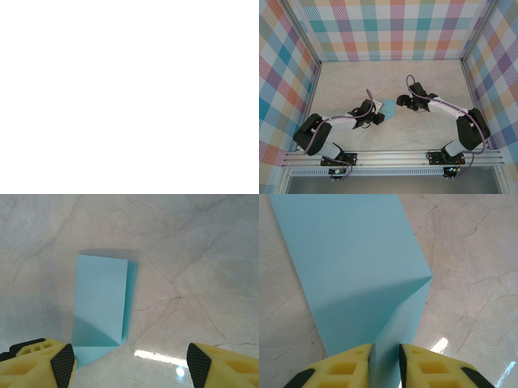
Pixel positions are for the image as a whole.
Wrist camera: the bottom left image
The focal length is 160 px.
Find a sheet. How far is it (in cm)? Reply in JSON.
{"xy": [101, 299], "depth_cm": 20.7}
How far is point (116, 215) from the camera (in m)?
0.187
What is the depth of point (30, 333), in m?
0.324
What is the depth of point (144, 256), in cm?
17.3
